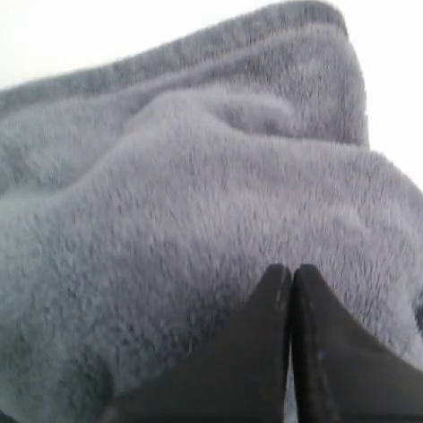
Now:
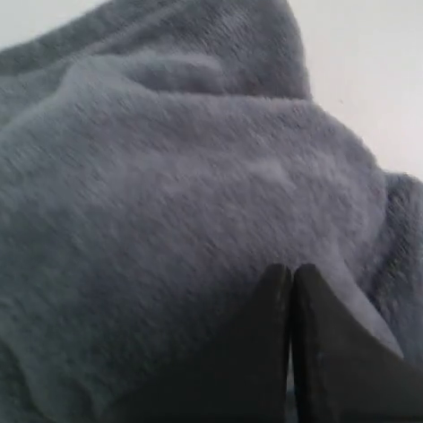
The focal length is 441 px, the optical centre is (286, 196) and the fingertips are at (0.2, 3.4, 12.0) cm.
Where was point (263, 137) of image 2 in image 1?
[337, 182]
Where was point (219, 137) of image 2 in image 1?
[300, 179]
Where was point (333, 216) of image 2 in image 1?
[403, 262]
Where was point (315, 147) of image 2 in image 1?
[384, 195]
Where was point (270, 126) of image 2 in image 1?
[343, 172]
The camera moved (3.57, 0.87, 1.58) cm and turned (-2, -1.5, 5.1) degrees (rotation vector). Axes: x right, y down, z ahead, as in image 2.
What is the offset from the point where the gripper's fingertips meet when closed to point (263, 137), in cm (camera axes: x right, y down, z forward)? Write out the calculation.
Match in image 1: (337, 182)
Lens distortion: small
Without the rotation = (337, 182) rotated by (2, 1.5, -5.1) degrees = (347, 161)
Shift in x = 347 − 263 = 84 px
Pixels from centre = 347 − 286 = 61 px
Depth = (focal length × move right − pixels from centre × move ahead) / shift = (441 × 3.57 − 61 × 1.58) / 84 = (1574.37 − 96.38) / 84 = 1477.99 / 84 = 17.6 cm
Right of the camera = (x − centre x) × depth / focal length = (263 − 286) × 17.6 / 441 = -0.9 cm
Down from the camera = (y − centre y) × depth / focal length = (137 − 196) × 17.6 / 441 = -2.4 cm
From the fingertips = (right, down, depth) − fingertips = (-0.9, -2.4, 17.6) − (0.2, 3.4, 12.0) = (-1.1, -5.8, 5.6) cm
If I closed now, would that point be between the fingertips? no
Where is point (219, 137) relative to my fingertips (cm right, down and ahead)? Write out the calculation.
Match in image 1: (300, 179)
Lens distortion: small
Without the rotation = (300, 179) rotated by (2, 1.5, -5.1) degrees = (309, 162)
Shift in x = 309 − 219 = 90 px
Pixels from centre = 309 − 286 = 23 px
Depth = (focal length × move right − pixels from centre × move ahead) / shift = (441 × 3.57 − 23 × 1.58) / 90 = (1574.37 − 36.34) / 90 = 1538.03 / 90 = 17.1 cm
Right of the camera = (x − centre x) × depth / focal length = (219 − 286) × 17.1 / 441 = -2.6 cm
Down from the camera = (y − centre y) × depth / focal length = (137 − 196) × 17.1 / 441 = -2.3 cm
From the fingertips = (right, down, depth) − fingertips = (-2.6, -2.3, 17.1) − (0.2, 3.4, 12.0) = (-2.8, -5.7, 5.1) cm
If I closed now, would that point be between the fingertips? no
